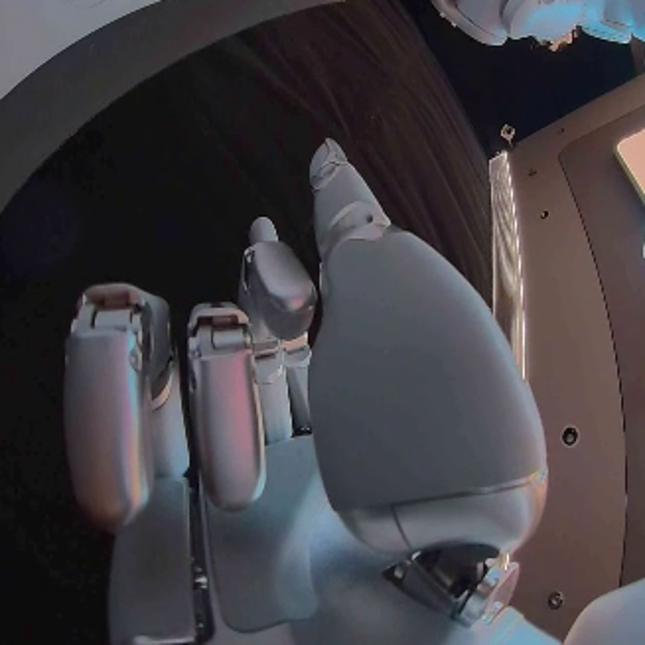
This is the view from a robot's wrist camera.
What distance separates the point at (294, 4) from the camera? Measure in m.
Roughly 0.370 m from the viewpoint.
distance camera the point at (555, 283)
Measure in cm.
It's about 138.0 cm away.
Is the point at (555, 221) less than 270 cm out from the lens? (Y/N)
Y
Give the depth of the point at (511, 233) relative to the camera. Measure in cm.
I'd say 182.6 cm.
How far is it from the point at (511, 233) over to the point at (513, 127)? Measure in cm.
Around 125.1 cm.
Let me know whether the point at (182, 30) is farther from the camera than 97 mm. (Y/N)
Y
